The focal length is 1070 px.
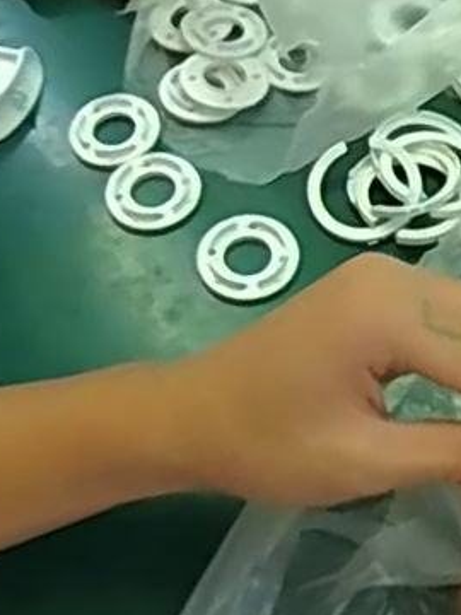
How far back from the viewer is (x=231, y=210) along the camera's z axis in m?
0.487

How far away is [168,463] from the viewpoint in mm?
338

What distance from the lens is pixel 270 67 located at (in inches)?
21.05

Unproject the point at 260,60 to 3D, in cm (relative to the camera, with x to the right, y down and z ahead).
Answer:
(1.5, -12.7, 54.0)

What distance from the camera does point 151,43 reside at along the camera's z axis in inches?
21.14

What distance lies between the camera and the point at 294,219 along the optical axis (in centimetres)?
48.8

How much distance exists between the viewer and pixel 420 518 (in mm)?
405

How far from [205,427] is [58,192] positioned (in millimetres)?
218

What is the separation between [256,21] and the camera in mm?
553

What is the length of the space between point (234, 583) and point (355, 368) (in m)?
0.103

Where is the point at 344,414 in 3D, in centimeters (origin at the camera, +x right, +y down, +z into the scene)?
(3.3, 3.0, 31.8)

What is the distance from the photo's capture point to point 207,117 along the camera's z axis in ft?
1.711

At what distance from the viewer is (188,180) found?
1.645 ft

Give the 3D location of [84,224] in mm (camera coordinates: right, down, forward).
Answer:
(-68, -39, 493)

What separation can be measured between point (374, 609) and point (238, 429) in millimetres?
109
